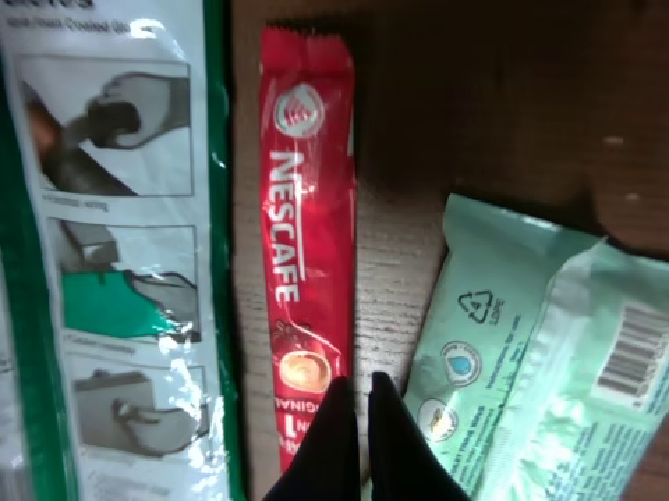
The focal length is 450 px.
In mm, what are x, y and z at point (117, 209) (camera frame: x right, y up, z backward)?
(-66, 12, -139)

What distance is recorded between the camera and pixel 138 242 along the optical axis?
0.14 meters

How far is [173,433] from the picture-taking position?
160mm

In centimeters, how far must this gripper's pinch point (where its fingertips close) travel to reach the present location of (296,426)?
7.0

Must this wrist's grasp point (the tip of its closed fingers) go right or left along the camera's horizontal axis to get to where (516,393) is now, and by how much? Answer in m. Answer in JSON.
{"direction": "right", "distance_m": 0.048}

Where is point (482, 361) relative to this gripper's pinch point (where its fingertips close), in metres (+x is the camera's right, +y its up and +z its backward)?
(0.038, 0.004, -0.030)

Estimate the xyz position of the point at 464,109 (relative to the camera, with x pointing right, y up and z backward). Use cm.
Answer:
(3.8, 4.1, -13.0)

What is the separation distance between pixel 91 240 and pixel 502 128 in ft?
0.43

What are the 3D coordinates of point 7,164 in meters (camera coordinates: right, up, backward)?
(-0.102, 0.027, -0.144)

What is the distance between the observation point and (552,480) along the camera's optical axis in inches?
5.06

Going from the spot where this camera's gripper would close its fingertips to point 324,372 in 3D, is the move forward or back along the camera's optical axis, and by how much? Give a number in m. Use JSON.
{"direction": "forward", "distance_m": 0.053}

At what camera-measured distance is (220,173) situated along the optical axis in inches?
5.55

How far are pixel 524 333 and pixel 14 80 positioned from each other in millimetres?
164

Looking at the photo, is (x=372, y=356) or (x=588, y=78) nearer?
(x=588, y=78)

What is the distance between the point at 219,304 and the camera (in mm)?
150

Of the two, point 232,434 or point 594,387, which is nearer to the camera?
point 594,387

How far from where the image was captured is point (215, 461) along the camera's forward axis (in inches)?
6.45

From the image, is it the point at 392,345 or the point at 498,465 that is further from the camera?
the point at 392,345

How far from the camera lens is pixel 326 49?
0.386ft

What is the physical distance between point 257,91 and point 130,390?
10.9 cm

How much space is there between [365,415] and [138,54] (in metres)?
0.14

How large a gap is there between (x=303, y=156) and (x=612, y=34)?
3.59 inches

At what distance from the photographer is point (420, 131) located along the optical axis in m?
0.13

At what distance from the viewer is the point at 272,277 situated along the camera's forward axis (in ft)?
0.46

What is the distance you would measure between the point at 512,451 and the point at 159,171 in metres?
0.13
